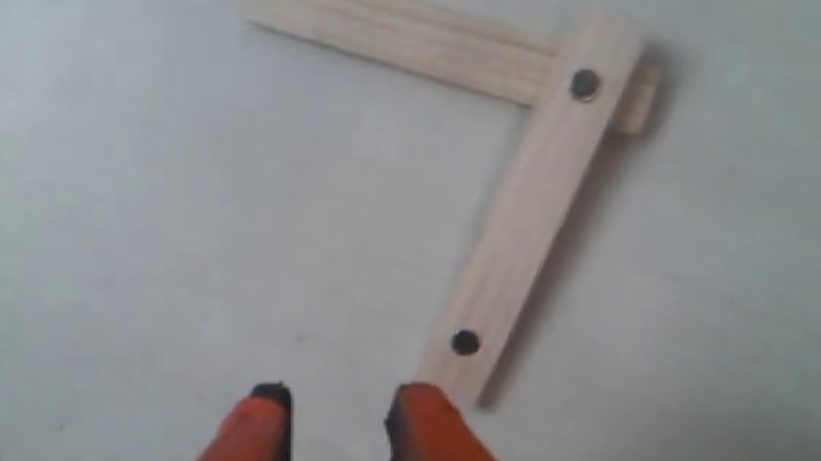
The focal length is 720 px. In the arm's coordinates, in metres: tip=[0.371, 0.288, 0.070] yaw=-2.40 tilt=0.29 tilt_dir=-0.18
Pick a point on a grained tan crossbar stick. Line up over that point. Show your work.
Grained tan crossbar stick: pixel (431, 40)
Spot straight below the gripper: (394, 325)
Error right in the image: about 0.007 m
Error up in the image: about 0.076 m
Image right, in the arm's axes = (cos(yaw), sin(yaw)) = (cos(-2.40), sin(-2.40)) = (-0.737, -0.675)
Image up, in the arm's axes = (-sin(yaw), cos(yaw)) = (0.675, -0.737)
Move = error right * image right + error up * image up = 0.007 * (-0.737, -0.675) + 0.076 * (0.675, -0.737) = (0.046, -0.061) m
Target = tip + move = (0.371, 0.288) + (0.046, -0.061) = (0.417, 0.227) m
Distance to move = sqrt(0.046^2 + (-0.061)^2) = 0.076 m
Lined up to begin with (within 0.02 m)? 0.076 >= 0.02, so no
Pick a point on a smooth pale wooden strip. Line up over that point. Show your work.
Smooth pale wooden strip: pixel (564, 131)
Spot straight below the gripper: (394, 325)
Error right in the image: about 0.041 m
Error up in the image: about 0.053 m
Image right, in the arm's axes = (cos(yaw), sin(yaw)) = (cos(-2.40), sin(-2.40)) = (-0.737, -0.675)
Image up, in the arm's axes = (-sin(yaw), cos(yaw)) = (0.675, -0.737)
Move = error right * image right + error up * image up = 0.041 * (-0.737, -0.675) + 0.053 * (0.675, -0.737) = (0.006, -0.067) m
Target = tip + move = (0.371, 0.288) + (0.006, -0.067) = (0.377, 0.221) m
Distance to move = sqrt(0.006^2 + (-0.067)^2) = 0.067 m
Lined up to begin with (within 0.02 m)? 0.067 >= 0.02, so no
